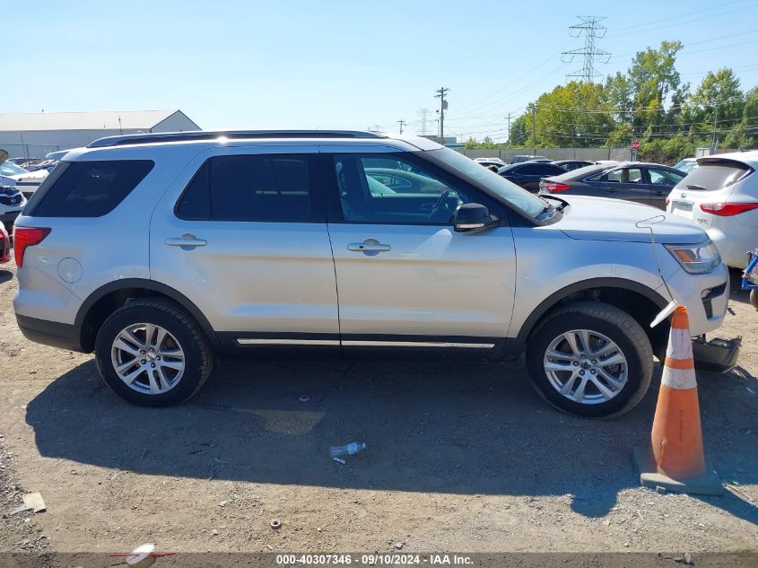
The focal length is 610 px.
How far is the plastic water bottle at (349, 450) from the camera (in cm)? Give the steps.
Edge pixels: (329, 453), (365, 446)
True size ≈ 23.3 cm
Apparent size = √((365 − 329)² + (453 − 446)²) = 37 px
Distance from the camera = focal length × true size / apparent size = 610 × 23.3 / 37 = 384.1 cm
